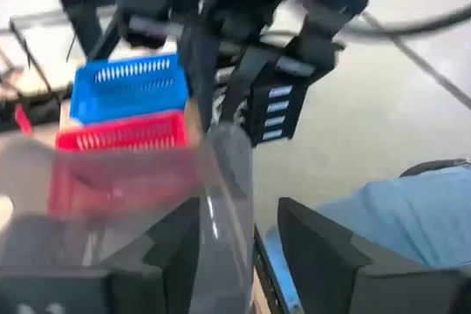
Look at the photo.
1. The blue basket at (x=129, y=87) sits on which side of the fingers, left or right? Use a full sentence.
Measured against the claw, the blue basket at (x=129, y=87) lies left.
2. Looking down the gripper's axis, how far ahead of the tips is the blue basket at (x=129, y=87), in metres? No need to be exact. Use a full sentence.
The approach-axis offset between the TCP and the blue basket at (x=129, y=87) is 0.36 m.
